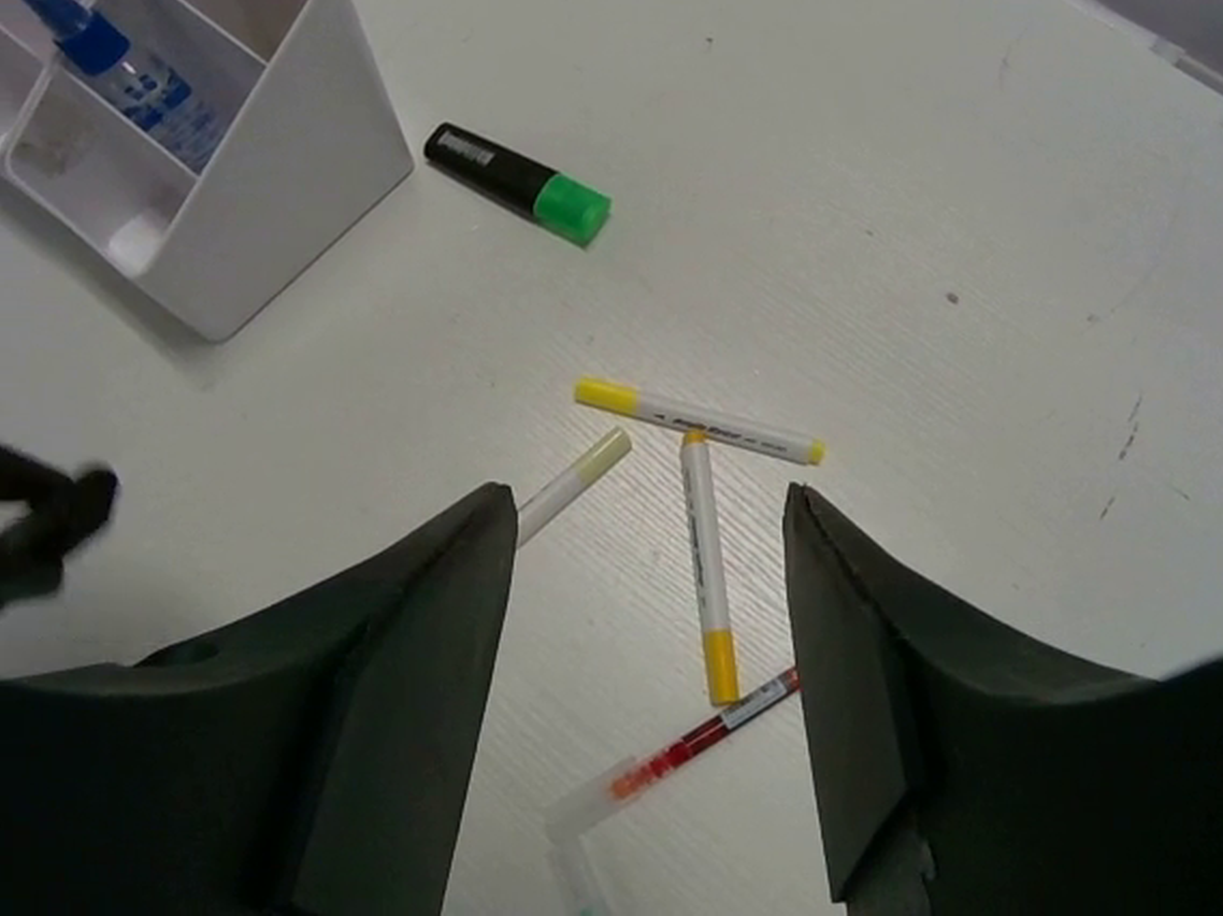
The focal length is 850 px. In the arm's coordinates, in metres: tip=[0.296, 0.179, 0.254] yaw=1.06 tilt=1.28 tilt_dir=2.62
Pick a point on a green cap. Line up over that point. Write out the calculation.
Green cap: at (577, 211)
Going straight down, the gripper lands at: (656, 658)
Gap right in the image ≈ -0.044 m
Gap up in the image ≈ 0.217 m
Image right, in the arm's axes = (cos(yaw), sin(yaw)) = (cos(1.06), sin(1.06)) = (0.489, 0.872)
Image up, in the arm's axes = (-sin(yaw), cos(yaw)) = (-0.872, 0.489)
Move = gap right * image right + gap up * image up = -0.044 * (0.489, 0.872) + 0.217 * (-0.872, 0.489) = (-0.211, 0.068) m
Target = tip + move = (0.296, 0.179) + (-0.211, 0.068) = (0.085, 0.247) m
Length of the move = sqrt((-0.211)^2 + 0.068^2) = 0.222 m
Lined up already (within 0.02 m)? 0.222 >= 0.02, so no
